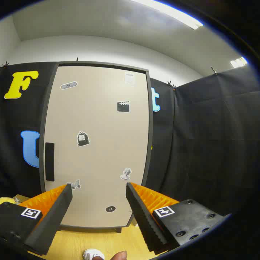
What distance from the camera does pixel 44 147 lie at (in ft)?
0.990

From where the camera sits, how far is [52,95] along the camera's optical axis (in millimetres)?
327

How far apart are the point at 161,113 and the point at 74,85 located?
821 millimetres

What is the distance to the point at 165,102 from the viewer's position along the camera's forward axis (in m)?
1.066

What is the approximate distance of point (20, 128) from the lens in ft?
1.802

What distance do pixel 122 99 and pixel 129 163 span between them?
251mm

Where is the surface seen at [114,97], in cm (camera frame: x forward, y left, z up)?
(39.0, 4.8, 12.9)

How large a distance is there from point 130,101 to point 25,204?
41.4 centimetres

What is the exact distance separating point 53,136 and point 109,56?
1112 millimetres

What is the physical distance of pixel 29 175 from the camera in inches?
21.03

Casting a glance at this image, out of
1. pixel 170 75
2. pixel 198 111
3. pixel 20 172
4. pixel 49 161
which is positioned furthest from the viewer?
pixel 170 75

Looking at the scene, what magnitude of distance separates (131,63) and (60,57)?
0.723 metres

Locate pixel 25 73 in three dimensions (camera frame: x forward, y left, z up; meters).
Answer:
(0.580, 0.817, 0.585)

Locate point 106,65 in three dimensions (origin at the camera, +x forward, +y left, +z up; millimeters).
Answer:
(404, 74, 298)

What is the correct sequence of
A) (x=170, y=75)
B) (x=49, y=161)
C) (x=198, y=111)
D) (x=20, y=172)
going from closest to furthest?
(x=49, y=161), (x=20, y=172), (x=198, y=111), (x=170, y=75)

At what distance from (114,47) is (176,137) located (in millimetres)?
1255

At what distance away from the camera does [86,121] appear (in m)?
0.353

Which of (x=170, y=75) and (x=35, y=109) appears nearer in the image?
(x=35, y=109)

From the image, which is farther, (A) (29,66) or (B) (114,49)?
(B) (114,49)

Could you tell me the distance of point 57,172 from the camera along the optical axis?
306 mm

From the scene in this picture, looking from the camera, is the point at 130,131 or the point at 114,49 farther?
the point at 114,49

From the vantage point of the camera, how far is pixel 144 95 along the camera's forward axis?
0.424m

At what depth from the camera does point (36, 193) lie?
53.5 centimetres
